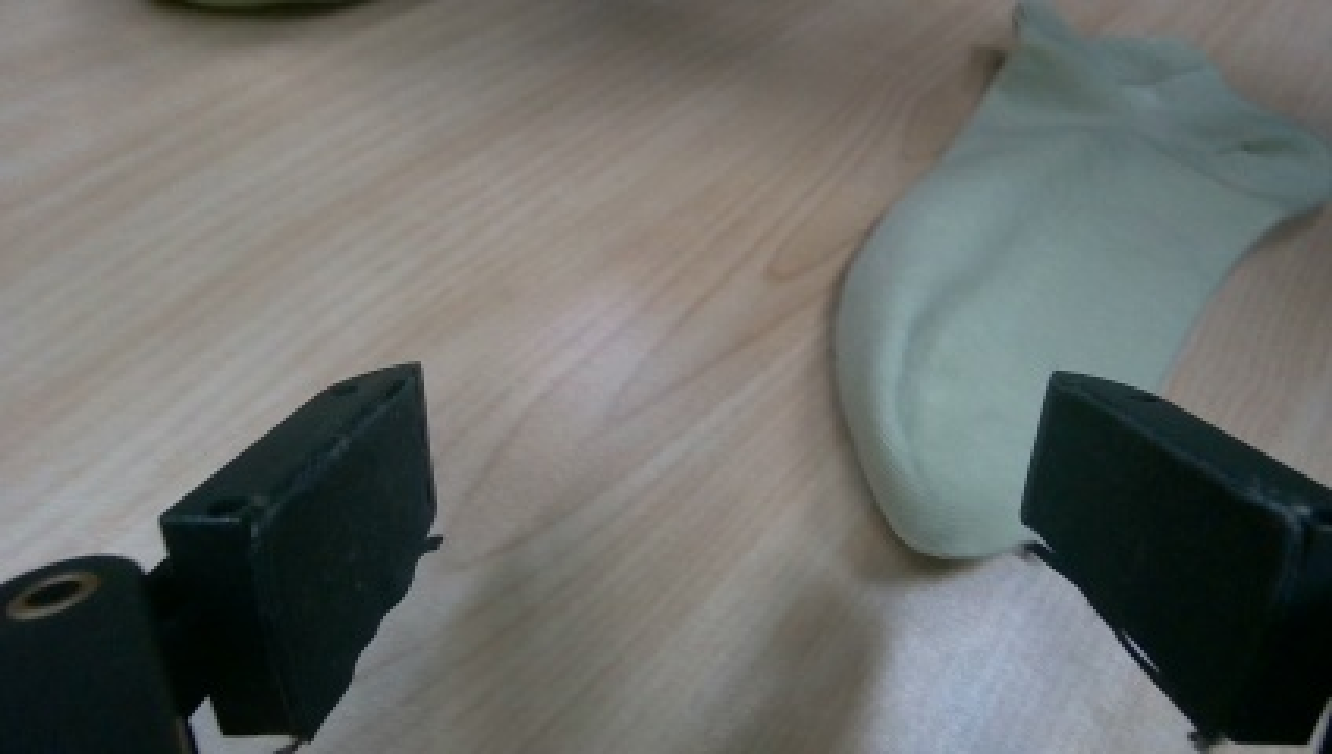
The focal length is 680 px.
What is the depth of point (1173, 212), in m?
0.175
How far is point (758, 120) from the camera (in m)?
0.180
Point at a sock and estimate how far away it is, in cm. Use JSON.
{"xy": [1041, 265], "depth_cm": 16.3}
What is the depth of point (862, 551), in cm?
12.2
